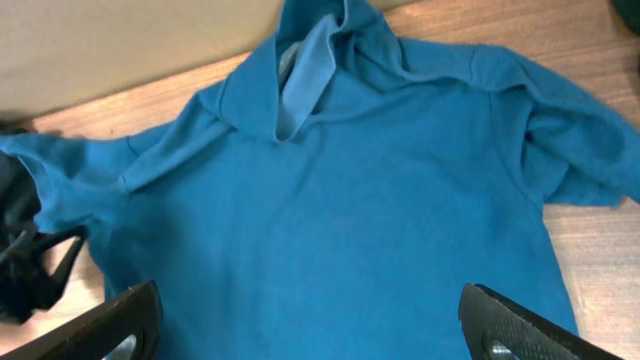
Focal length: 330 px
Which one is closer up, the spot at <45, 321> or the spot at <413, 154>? The spot at <413, 154>
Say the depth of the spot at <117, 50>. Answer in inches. 13.7 in
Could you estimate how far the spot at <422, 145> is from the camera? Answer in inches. 12.5 in
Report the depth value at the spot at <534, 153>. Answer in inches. 11.4 in
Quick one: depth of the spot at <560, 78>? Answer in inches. 10.9 in
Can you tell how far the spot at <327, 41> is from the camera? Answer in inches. 12.1 in
